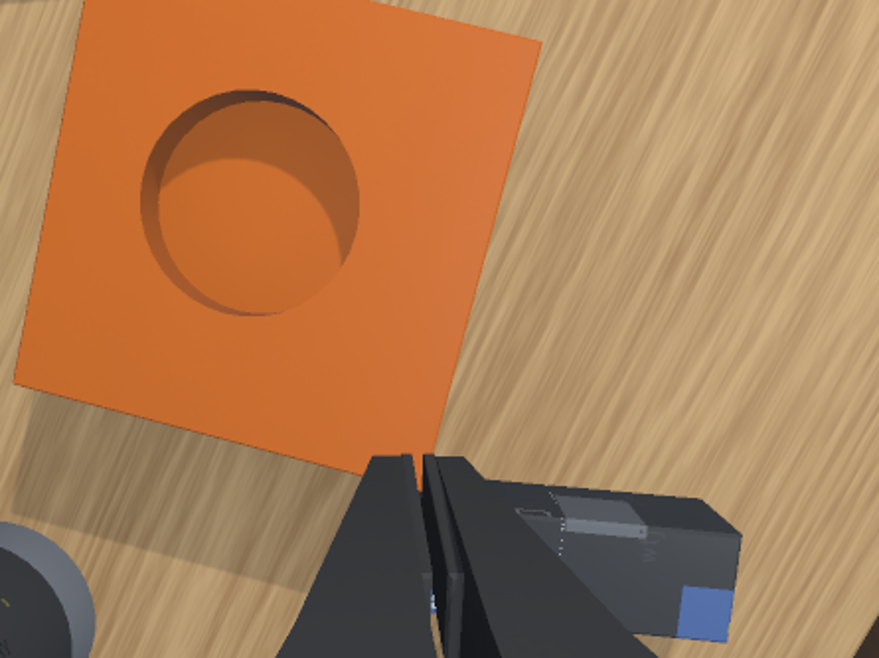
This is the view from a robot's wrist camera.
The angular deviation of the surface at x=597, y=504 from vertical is 0 degrees.
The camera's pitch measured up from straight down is 4 degrees.
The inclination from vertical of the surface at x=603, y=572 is 90 degrees.
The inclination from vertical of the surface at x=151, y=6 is 90 degrees.
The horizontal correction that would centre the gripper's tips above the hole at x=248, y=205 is 6.0cm.
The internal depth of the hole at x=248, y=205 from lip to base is 1.2cm.
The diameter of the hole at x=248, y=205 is 4.8cm.
